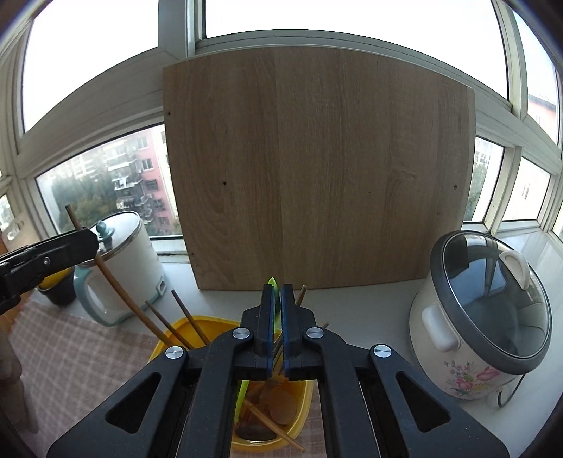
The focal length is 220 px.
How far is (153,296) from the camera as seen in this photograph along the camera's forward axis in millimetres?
367

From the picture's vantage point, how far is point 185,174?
30.7cm

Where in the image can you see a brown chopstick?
[116,289]

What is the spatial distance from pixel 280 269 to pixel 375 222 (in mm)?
185

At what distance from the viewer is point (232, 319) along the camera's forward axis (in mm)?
353

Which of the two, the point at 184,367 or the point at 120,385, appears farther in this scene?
the point at 120,385

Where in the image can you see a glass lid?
(486, 317)

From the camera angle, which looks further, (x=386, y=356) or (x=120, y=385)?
(x=120, y=385)

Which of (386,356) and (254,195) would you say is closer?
(386,356)

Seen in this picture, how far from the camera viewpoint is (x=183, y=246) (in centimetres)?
49.5

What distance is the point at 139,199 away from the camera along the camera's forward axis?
462mm

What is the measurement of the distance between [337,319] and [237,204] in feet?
0.831

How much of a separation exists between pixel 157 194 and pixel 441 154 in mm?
601

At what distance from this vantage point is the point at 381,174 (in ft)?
0.984

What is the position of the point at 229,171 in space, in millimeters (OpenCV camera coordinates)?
(-70, -93, 304)

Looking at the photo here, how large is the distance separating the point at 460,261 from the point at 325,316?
24.6 cm

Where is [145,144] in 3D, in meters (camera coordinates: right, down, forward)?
(-0.290, -0.196, 0.381)

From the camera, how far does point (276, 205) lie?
328mm

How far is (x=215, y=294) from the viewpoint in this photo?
40.0cm

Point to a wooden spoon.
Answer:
(282,405)
